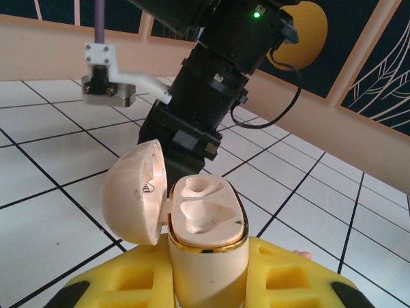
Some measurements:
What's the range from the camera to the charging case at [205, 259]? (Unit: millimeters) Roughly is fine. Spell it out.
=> Sixty-four millimetres
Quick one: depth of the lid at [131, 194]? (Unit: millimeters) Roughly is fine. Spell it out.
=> Sixty-four millimetres
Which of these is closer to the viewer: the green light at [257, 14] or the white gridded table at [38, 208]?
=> The green light
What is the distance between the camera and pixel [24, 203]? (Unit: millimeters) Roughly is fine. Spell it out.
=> Two hundred sixty-nine millimetres
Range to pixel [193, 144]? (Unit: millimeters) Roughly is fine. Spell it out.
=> Two hundred fourteen millimetres
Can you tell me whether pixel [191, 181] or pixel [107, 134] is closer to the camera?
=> Pixel [191, 181]
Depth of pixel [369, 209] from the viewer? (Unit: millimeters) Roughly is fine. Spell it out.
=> Five hundred one millimetres
